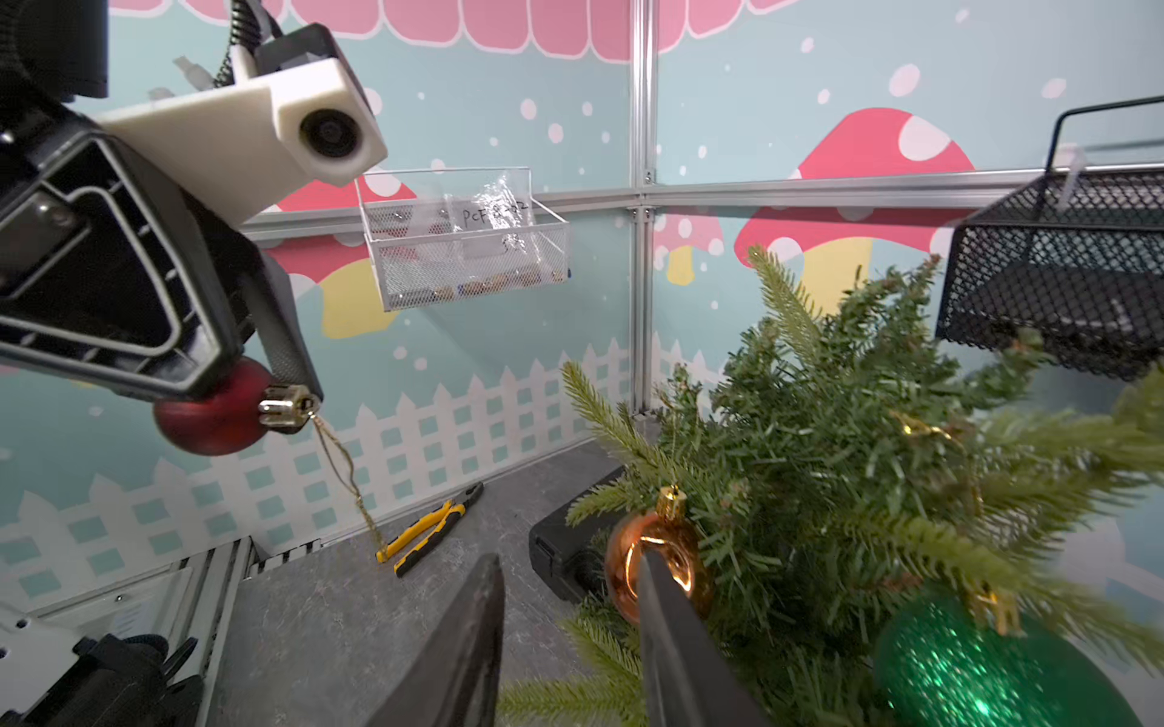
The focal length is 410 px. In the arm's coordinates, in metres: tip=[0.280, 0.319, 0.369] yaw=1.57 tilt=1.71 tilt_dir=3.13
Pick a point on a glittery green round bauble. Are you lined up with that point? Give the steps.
Glittery green round bauble: pixel (955, 675)
Spot straight below the gripper: below the picture
Offset right in the picture: about 0.109 m
Offset up in the picture: about 0.011 m
Picture right, in the arm's axes = (cos(yaw), sin(yaw)) = (cos(1.57), sin(1.57)) = (0.001, 1.000)
Picture up, in the arm's axes = (-sin(yaw), cos(yaw)) = (-1.000, 0.001)
Move = offset right * picture right + offset up * picture up = 0.109 * (0.001, 1.000) + 0.011 * (-1.000, 0.001) = (-0.011, 0.109) m
Goal = tip + move = (0.280, 0.319) + (-0.011, 0.109) = (0.269, 0.428) m
Distance to move = sqrt((-0.011)^2 + 0.109^2) = 0.110 m
Lined up (within 0.02 m)? 0.110 >= 0.02, so no
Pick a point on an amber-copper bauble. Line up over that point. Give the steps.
Amber-copper bauble: pixel (661, 531)
Spot straight below the gripper: below the picture
Offset right in the picture: about 0.034 m
Offset up in the picture: about 0.063 m
Picture right, in the arm's axes = (cos(yaw), sin(yaw)) = (cos(1.57), sin(1.57)) = (0.001, 1.000)
Picture up, in the arm's axes = (-sin(yaw), cos(yaw)) = (-1.000, 0.001)
Move = offset right * picture right + offset up * picture up = 0.034 * (0.001, 1.000) + 0.063 * (-1.000, 0.001) = (-0.063, 0.034) m
Goal = tip + move = (0.280, 0.319) + (-0.063, 0.034) = (0.217, 0.353) m
Distance to move = sqrt((-0.063)^2 + 0.034^2) = 0.072 m
Lined up already (within 0.02 m)? 0.072 >= 0.02, so no
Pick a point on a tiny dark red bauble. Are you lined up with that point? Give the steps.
Tiny dark red bauble: pixel (212, 428)
Spot straight below the gripper: below the picture
Offset right in the picture: about -0.099 m
Offset up in the picture: about 0.025 m
Picture right, in the arm's axes = (cos(yaw), sin(yaw)) = (cos(1.57), sin(1.57)) = (0.001, 1.000)
Picture up, in the arm's axes = (-sin(yaw), cos(yaw)) = (-1.000, 0.001)
Move = offset right * picture right + offset up * picture up = -0.099 * (0.001, 1.000) + 0.025 * (-1.000, 0.001) = (-0.025, -0.099) m
Goal = tip + move = (0.280, 0.319) + (-0.025, -0.099) = (0.255, 0.220) m
Distance to move = sqrt((-0.025)^2 + (-0.099)^2) = 0.102 m
Lined up (within 0.02 m)? 0.102 >= 0.02, so no
